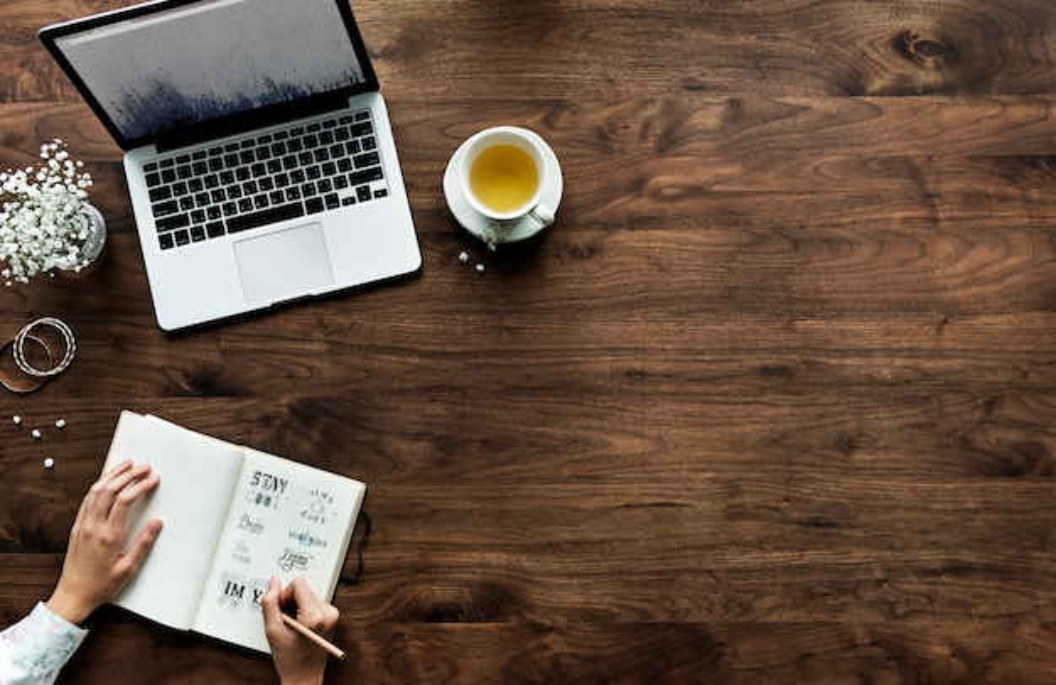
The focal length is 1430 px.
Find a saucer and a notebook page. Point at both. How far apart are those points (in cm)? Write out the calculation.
Saucer: at (481, 220), depth ≈ 165.4 cm
Notebook page: at (177, 510), depth ≈ 164.2 cm
Offset in the image plane ≈ 48.3 cm
Depth offset = 165.4 − 164.2 = 1.2 cm
Straight-line distance = √(offset in the image plane² + depth offset²) = √(48.3² + 1.2²) = 48.3 cm
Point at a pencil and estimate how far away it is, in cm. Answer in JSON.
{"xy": [312, 636], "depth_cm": 158.1}
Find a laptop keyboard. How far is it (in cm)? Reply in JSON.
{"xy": [265, 179], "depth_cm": 165.7}
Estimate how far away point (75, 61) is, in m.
1.526
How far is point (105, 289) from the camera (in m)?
1.679
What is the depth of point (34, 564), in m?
1.659
